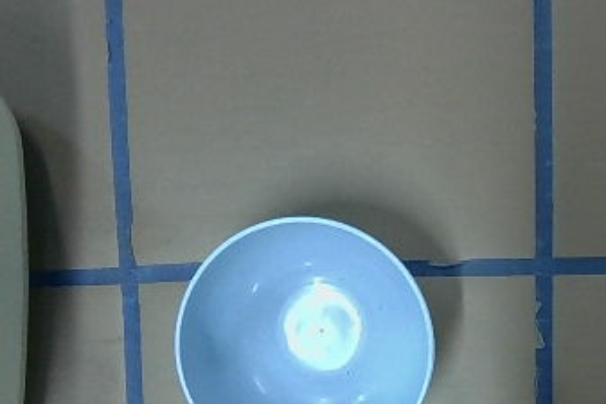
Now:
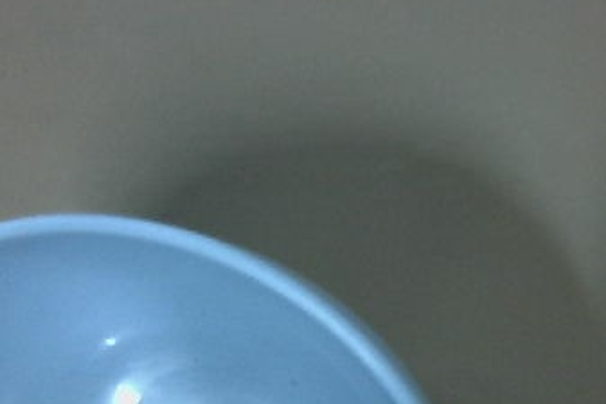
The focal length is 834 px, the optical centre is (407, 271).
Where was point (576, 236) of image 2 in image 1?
[506, 180]
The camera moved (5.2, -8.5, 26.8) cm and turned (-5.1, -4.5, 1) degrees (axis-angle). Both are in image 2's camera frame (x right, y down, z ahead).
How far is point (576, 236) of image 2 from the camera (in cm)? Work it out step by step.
Same point in image 1: (506, 180)
Lens distortion: small
Without the rotation = (506, 180) rotated by (5.1, 4.5, -1) degrees = (573, 100)
Disparity in y = 100 - 236 = -136 px
Pixels from centre = 100 - 271 = -171 px
Depth = (focal length * move down - pixels from centre * move ahead) / disparity = (834 * (-8.5) - (-171) * 26.8) / (-136) = (-7089 - (-4582.8)) / (-136) = -2506.2 / (-136) = 18.4 cm
